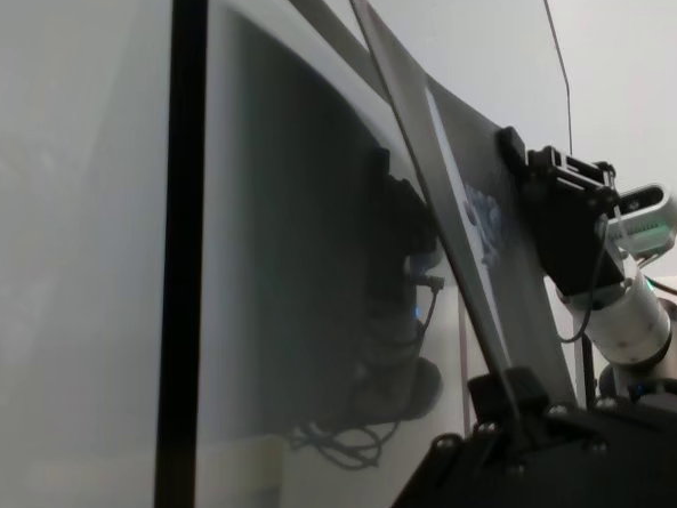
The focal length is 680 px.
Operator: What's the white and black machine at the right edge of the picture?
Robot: a robot arm
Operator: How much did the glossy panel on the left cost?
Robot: can't tell from a photo
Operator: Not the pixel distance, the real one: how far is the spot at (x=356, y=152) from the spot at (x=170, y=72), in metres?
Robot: Straight line: 0.127 metres.
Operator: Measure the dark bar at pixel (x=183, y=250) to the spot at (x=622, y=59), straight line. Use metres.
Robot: roughly 1.563 metres
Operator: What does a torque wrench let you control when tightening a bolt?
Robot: how much torque is applied
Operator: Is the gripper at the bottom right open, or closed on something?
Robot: It looks closed on the edge of a thin grey panel.
